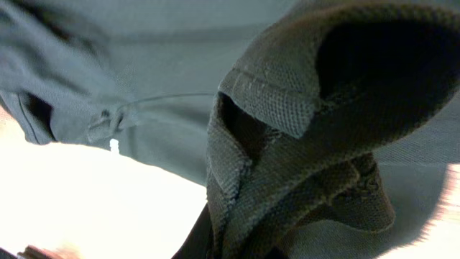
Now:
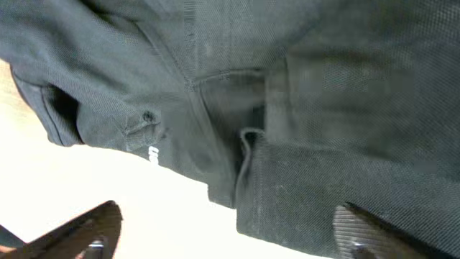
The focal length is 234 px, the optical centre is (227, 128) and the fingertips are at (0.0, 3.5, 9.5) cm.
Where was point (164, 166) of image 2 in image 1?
[124, 155]
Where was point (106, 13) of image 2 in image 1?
[66, 35]
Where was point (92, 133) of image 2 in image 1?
[63, 132]
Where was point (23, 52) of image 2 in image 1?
[3, 66]
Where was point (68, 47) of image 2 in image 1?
[40, 61]
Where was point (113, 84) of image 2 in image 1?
[78, 90]
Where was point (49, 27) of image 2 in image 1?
[24, 46]
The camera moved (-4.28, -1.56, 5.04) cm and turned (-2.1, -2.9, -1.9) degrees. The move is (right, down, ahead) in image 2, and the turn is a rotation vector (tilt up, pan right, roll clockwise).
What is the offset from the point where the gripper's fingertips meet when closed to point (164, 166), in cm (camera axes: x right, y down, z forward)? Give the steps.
Match in image 1: (124, 155)
Lens distortion: small
Without the rotation = (124, 155) rotated by (2.1, 2.9, 1.9) degrees = (137, 143)
Disparity in x = 137 - 164 = -27 px
Pixels from centre = 137 - 227 = -90 px
Depth = (focal length · move right - pixels from centre · move ahead) / disparity = (234 · (-4.28) - (-90) · 5.04) / (-27) = (-1001.52 - (-453.6)) / (-27) = -547.92 / (-27) = 20.3 cm
Right of the camera = (x - centre x) · depth / focal length = (164 - 227) · 20.3 / 234 = -5.5 cm
Down from the camera = (y - centre y) · depth / focal length = (166 - 128) · 20.3 / 234 = 3.3 cm
Offset = (right, down, depth) - fingertips = (-5.5, 3.3, 20.3) - (0.0, 3.5, 9.5) = (-5.5, -0.2, 10.8) cm
Between the fingers? no
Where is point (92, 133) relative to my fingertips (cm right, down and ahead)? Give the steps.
Match in image 1: (63, 132)
Lens distortion: small
Without the rotation = (63, 132) rotated by (2.1, 2.9, 1.9) degrees = (80, 118)
Disparity in y = 118 - 133 = -15 px
Pixels from centre = 118 - 128 = -10 px
Depth = (focal length · move down - pixels from centre · move ahead) / disparity = (234 · (-1.56) - (-10) · 5.04) / (-15) = (-365.04 - (-50.4)) / (-15) = -314.64 / (-15) = 21.0 cm
Right of the camera ≈ -12.3 cm
Down from the camera ≈ 0.4 cm
Offset = (right, down, depth) - fingertips = (-12.3, 0.4, 21.0) - (0.0, 3.5, 9.5) = (-12.3, -3.1, 11.5) cm
Between the fingers? no
